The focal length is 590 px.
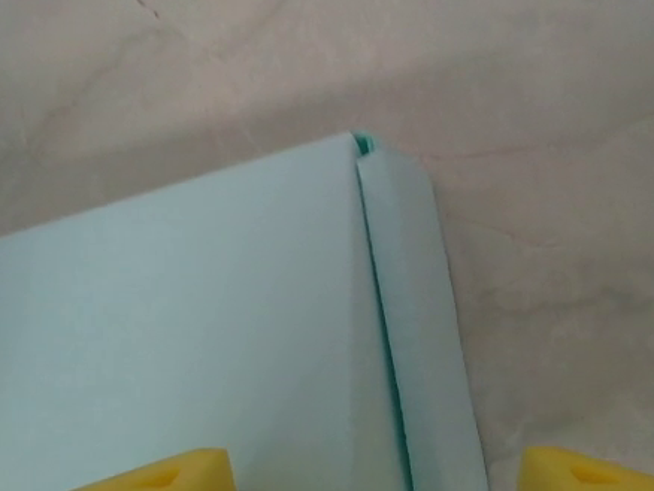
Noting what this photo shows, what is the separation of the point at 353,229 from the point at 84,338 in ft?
0.21

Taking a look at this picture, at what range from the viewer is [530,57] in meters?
0.15

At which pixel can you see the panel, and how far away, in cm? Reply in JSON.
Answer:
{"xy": [147, 345], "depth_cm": 12.1}

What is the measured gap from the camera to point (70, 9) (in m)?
0.22

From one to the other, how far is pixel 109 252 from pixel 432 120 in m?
0.09

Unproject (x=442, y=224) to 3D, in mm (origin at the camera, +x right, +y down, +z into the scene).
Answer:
(30, -5, 153)

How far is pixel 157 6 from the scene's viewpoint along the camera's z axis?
0.654 ft

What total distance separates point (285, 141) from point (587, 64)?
0.277ft

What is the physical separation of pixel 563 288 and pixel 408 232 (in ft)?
0.16

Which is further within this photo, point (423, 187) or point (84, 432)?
point (423, 187)

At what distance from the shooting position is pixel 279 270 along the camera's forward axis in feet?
0.37

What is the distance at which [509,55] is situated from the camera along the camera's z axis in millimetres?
149

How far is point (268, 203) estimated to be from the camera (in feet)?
0.40

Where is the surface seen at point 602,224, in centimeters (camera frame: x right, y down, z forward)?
(6.6, -0.5, 13.6)

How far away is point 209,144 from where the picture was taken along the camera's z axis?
7.33 inches

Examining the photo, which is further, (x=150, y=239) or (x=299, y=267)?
(x=150, y=239)

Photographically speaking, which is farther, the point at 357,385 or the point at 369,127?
the point at 369,127

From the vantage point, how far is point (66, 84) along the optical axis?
0.703 ft
